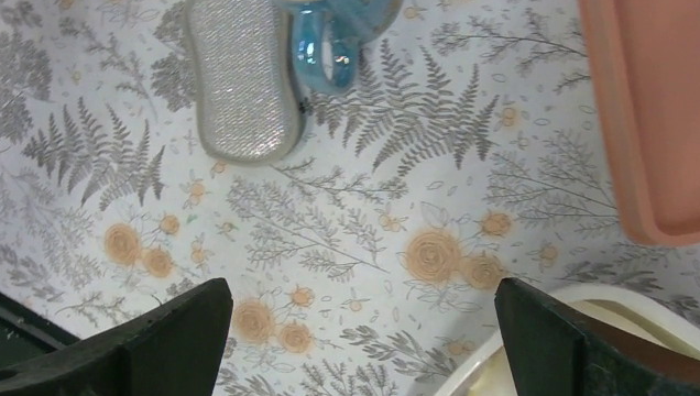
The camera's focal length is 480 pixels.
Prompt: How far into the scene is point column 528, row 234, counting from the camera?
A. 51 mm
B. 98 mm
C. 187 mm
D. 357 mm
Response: D

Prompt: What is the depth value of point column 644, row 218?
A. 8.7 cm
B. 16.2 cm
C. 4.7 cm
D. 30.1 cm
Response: D

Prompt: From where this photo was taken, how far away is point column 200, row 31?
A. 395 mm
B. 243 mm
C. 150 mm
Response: A

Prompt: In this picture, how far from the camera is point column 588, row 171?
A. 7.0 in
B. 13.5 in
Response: B

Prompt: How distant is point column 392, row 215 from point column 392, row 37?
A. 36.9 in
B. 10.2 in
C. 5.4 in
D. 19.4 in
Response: C

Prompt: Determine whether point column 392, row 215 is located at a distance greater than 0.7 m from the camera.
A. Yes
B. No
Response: B

